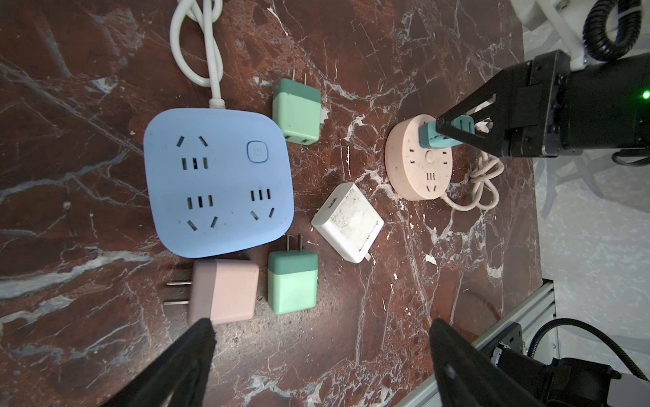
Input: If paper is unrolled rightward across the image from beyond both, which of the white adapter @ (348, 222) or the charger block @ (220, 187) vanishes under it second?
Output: the white adapter
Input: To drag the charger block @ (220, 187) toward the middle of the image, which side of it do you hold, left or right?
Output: right
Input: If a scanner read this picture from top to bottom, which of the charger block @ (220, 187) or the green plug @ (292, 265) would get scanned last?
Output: the green plug
